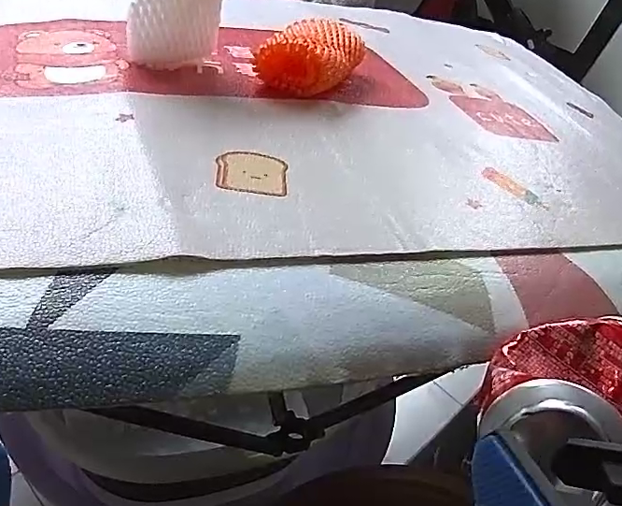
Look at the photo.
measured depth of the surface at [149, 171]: 29.9 centimetres.
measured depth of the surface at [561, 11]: 157.1 centimetres.
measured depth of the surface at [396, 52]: 58.7 centimetres.
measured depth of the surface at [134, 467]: 48.1 centimetres.
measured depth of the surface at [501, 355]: 22.2 centimetres.
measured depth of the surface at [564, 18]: 157.3 centimetres.
